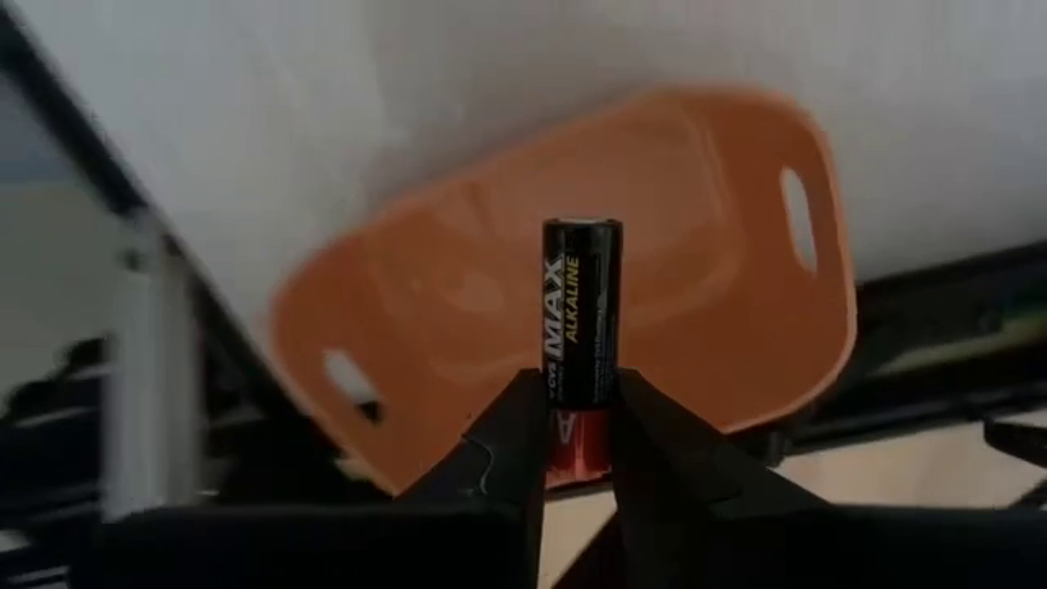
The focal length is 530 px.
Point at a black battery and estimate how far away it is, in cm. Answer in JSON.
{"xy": [579, 239], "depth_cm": 9.3}
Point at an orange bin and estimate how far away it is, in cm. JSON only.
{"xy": [413, 300], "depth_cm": 19.2}
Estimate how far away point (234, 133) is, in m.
0.178
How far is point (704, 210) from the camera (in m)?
0.186
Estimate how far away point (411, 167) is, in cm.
18.4
